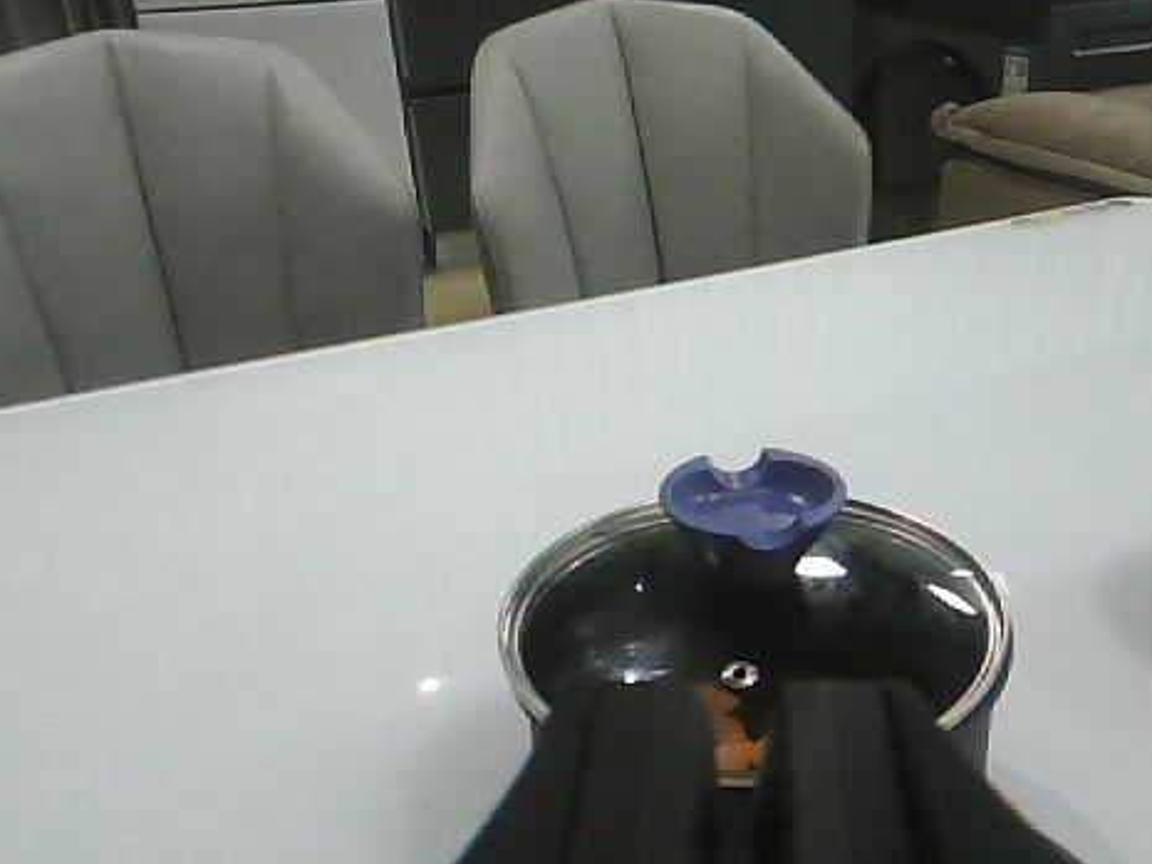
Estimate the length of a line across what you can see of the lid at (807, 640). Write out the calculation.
Actual size ≈ 16.9 cm
Edges: (501, 644), (1009, 638)
Apparent size = √((1009 − 501)² + (644 − 638)²) = 508 px
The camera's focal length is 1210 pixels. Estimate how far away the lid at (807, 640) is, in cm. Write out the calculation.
Depth = focal length × actual size ÷ apparent size = 1210 × 16.9 ÷ 508 = 40.3 cm
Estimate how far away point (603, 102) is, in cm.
141.7
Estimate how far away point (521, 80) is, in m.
1.36
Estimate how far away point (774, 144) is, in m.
1.45
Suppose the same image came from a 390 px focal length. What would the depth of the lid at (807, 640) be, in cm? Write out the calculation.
Depth = focal length × actual size ÷ apparent size = 390 × 16.9 ÷ 508 = 13.0 cm
